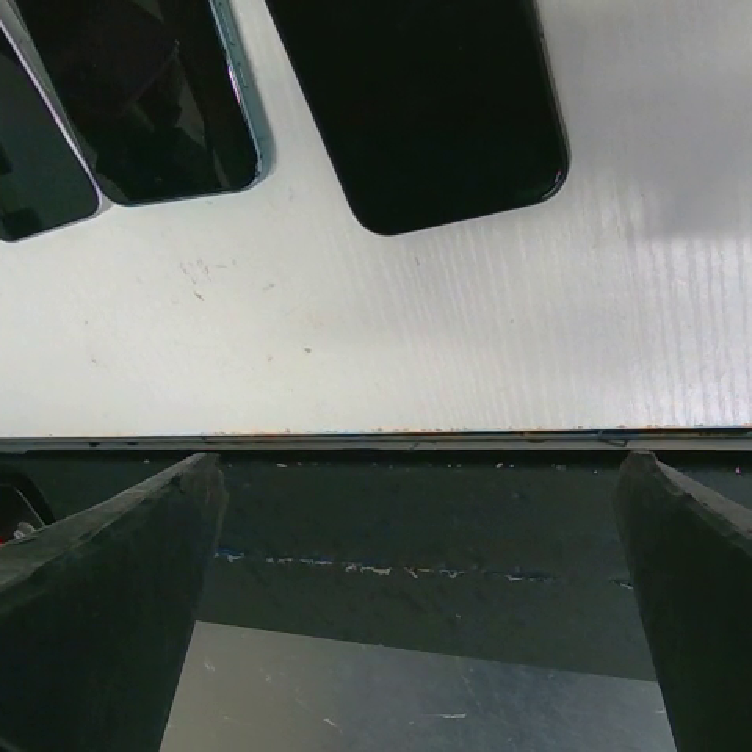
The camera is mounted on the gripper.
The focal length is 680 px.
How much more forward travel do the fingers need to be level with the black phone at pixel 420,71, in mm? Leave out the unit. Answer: 107
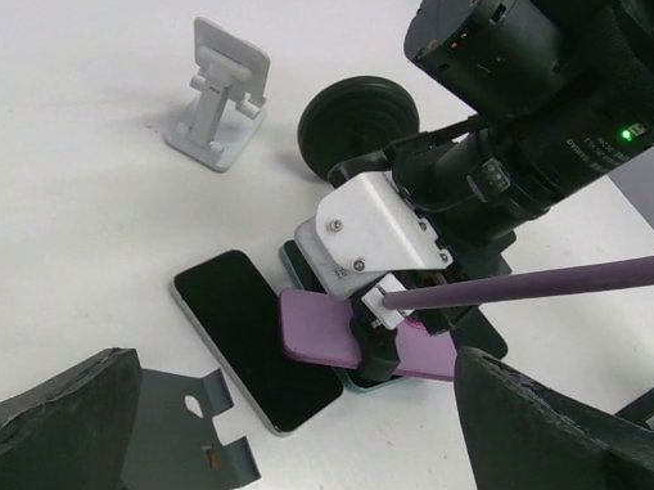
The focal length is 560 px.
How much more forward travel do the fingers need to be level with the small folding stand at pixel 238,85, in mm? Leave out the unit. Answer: 336
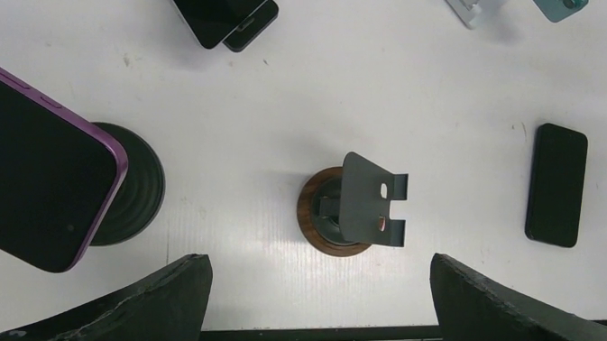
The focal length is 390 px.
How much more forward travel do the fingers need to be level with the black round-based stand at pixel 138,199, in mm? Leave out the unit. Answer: 153
